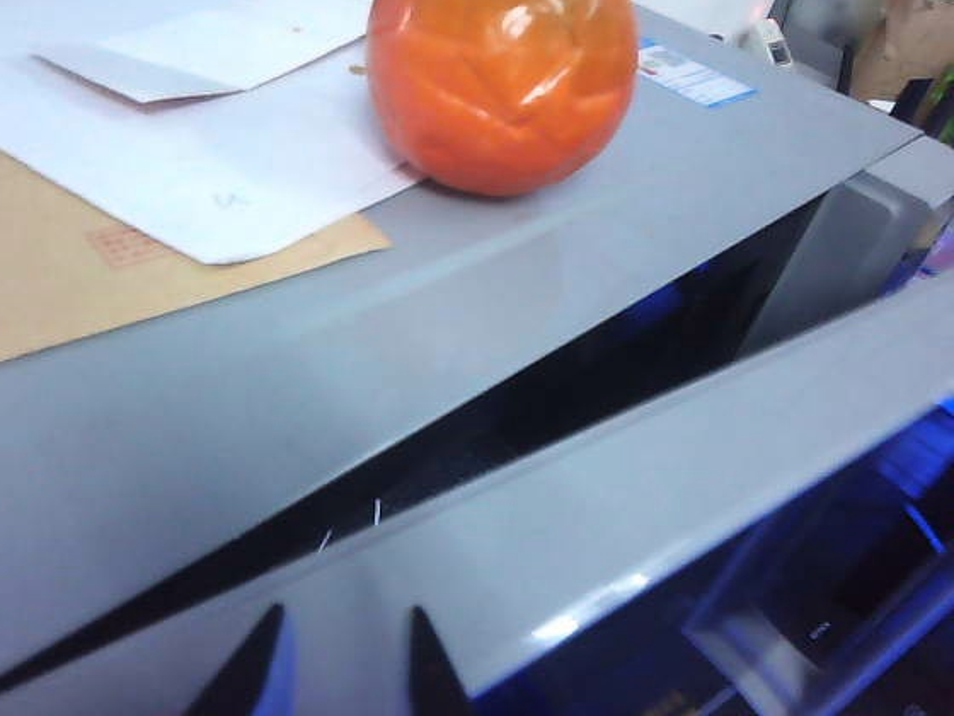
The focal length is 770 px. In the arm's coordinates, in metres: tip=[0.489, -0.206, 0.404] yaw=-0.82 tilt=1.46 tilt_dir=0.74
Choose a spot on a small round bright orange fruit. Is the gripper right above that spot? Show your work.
Small round bright orange fruit: at (498, 50)
Where the gripper would land: (338, 708)
Gap right in the image: about 0.022 m
Gap up in the image: about 0.133 m
Image right, in the arm's axes = (cos(yaw), sin(yaw)) = (cos(-0.82), sin(-0.82)) = (0.682, -0.731)
Image up, in the arm's axes = (-sin(yaw), cos(yaw)) = (0.731, 0.682)
Move = gap right * image right + gap up * image up = 0.022 * (0.682, -0.731) + 0.133 * (0.731, 0.682) = (0.112, 0.075) m
Goal = tip + move = (0.489, -0.206) + (0.112, 0.075) = (0.601, -0.131) m
Distance to move = sqrt(0.112^2 + 0.075^2) = 0.135 m
Lined up (within 0.02 m)? 0.135 >= 0.02, so no
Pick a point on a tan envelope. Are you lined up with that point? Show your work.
Tan envelope: at (2, 256)
Where the gripper would land: (338, 708)
Gap right in the image: about -0.084 m
Gap up in the image: about 0.090 m
Image right, in the arm's axes = (cos(yaw), sin(yaw)) = (cos(-0.82), sin(-0.82)) = (0.682, -0.731)
Image up, in the arm's axes = (-sin(yaw), cos(yaw)) = (0.731, 0.682)
Move = gap right * image right + gap up * image up = -0.084 * (0.682, -0.731) + 0.090 * (0.731, 0.682) = (0.009, 0.123) m
Goal = tip + move = (0.489, -0.206) + (0.009, 0.123) = (0.498, -0.083) m
Distance to move = sqrt(0.009^2 + 0.123^2) = 0.123 m
Lined up (within 0.02 m)? 0.123 >= 0.02, so no
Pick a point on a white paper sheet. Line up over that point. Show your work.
White paper sheet: at (189, 121)
Where the gripper would land: (338, 708)
Gap right in the image: about -0.062 m
Gap up in the image: about 0.165 m
Image right, in the arm's axes = (cos(yaw), sin(yaw)) = (cos(-0.82), sin(-0.82)) = (0.682, -0.731)
Image up, in the arm's axes = (-sin(yaw), cos(yaw)) = (0.731, 0.682)
Move = gap right * image right + gap up * image up = -0.062 * (0.682, -0.731) + 0.165 * (0.731, 0.682) = (0.078, 0.158) m
Goal = tip + move = (0.489, -0.206) + (0.078, 0.158) = (0.567, -0.048) m
Distance to move = sqrt(0.078^2 + 0.158^2) = 0.176 m
Lined up already (within 0.02 m)? 0.176 >= 0.02, so no
